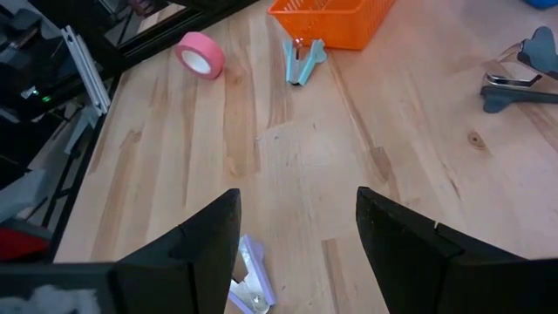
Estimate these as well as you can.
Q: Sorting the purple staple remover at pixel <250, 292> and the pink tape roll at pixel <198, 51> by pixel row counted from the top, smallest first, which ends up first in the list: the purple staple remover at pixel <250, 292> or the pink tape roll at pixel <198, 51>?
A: the pink tape roll
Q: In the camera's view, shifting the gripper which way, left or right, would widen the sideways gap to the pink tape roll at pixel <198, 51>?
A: right
